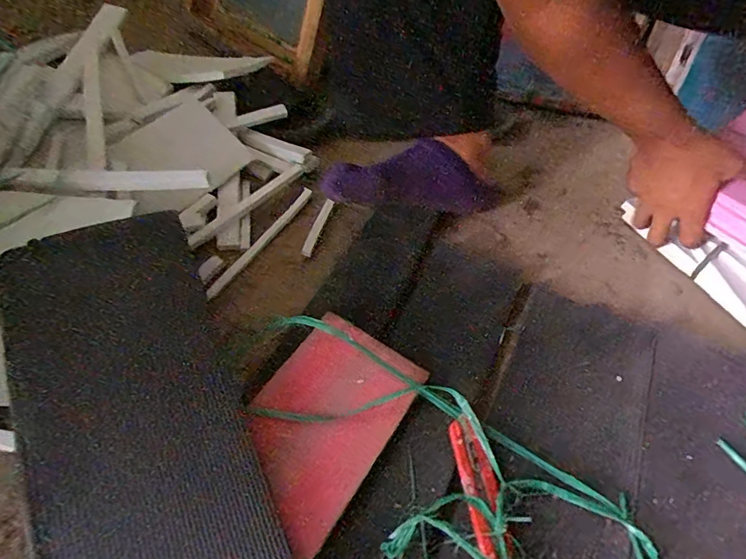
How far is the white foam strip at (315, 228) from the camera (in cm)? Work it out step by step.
Endpoints: (330, 199), (304, 256)
Physical size ≈ 8.1 cm
Size in pixels = sqrt((330 - 304)^2 + (256 - 199)^2) = 63 px
Focal length ≈ 470 px
Distance = focal length * physical size / size in pixels = 470 * 8.1 / 63 = 60.4 cm
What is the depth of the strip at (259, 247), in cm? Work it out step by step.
Endpoints: (311, 191), (206, 298)
Physical size ≈ 19.1 cm
Size in pixels = sqrt((311 - 206)^2 + (298 - 191)^2) = 150 px
Distance = focal length * physical size / size in pixels = 470 * 19.1 / 150 = 59.8 cm
